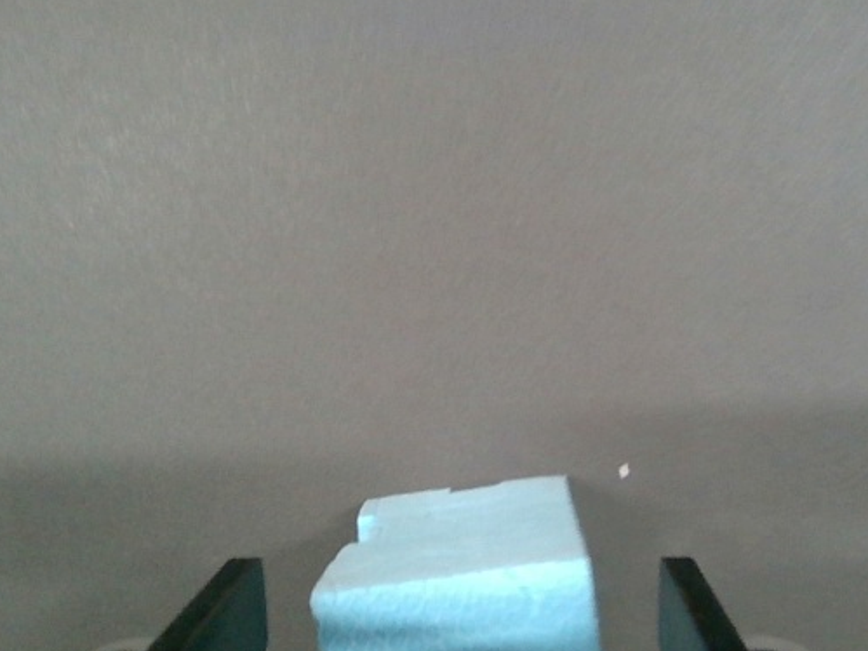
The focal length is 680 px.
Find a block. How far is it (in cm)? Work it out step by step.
Position in the image: (460, 641)
Edge pixels: (321, 650), (595, 614)
Apparent size = sqrt((595 - 321)^2 + (650 - 614)^2) = 276 px
Actual size: about 5.9 cm
Depth = focal length * actual size / apparent size = 680 * 5.9 / 276 = 14.5 cm
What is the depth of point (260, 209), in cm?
19.2
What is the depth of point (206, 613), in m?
0.126
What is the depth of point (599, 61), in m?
0.192
